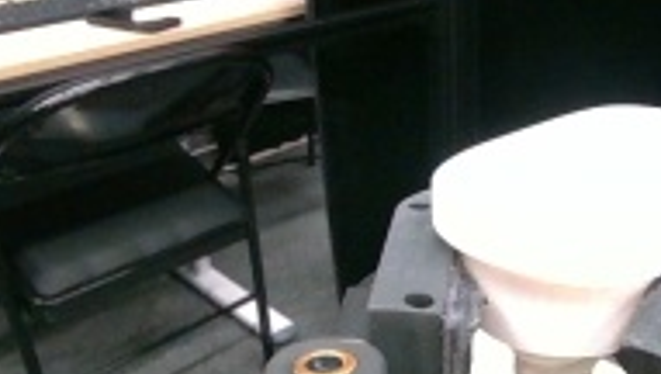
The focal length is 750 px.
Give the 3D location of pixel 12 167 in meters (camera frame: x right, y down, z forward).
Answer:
(-0.412, -0.024, 1.108)

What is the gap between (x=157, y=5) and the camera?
4.801 ft

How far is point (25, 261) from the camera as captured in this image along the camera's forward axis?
4.244 ft

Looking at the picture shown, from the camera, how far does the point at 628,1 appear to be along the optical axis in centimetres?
121.4

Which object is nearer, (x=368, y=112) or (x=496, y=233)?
(x=496, y=233)

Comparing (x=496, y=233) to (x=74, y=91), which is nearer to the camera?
(x=496, y=233)

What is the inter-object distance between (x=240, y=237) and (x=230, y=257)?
668 mm

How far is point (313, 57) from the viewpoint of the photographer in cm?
137.4

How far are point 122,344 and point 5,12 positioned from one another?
77.1 cm

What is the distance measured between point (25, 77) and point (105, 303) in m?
0.950

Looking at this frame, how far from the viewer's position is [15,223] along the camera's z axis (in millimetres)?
1356

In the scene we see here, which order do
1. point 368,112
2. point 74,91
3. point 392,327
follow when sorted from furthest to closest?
point 368,112, point 74,91, point 392,327

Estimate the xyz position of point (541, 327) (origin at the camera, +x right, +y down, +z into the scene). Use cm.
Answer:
(2.5, 1.7, 8.7)

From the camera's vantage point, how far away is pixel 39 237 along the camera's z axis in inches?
52.74

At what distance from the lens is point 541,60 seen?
1.388 metres

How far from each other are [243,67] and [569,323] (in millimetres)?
1207

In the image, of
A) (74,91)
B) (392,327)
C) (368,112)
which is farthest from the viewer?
(368,112)

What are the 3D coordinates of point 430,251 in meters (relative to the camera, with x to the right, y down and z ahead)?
(0.013, 0.008, 0.094)

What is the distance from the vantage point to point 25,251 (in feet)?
4.304

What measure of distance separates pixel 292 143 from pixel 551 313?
8.617 feet

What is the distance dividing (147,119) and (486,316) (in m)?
1.157

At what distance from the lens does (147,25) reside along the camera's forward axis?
131.2 centimetres

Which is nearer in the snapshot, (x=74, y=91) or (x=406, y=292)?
(x=406, y=292)
